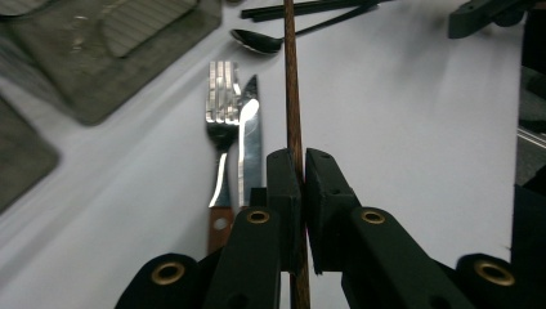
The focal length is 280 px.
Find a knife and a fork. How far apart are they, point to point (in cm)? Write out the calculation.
Knife: pixel (249, 171), depth ≈ 17.3 cm
Fork: pixel (224, 90), depth ≈ 20.5 cm
Difference across the image ≈ 6.1 cm
Depth difference = 20.5 − 17.3 = 3.2 cm
Straight-line distance = √(difference across the image² + depth difference²) = √(6.1² + 3.2²) = 6.9 cm
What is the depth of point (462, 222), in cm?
17.9
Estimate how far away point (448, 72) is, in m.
0.256
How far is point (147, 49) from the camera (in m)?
0.187
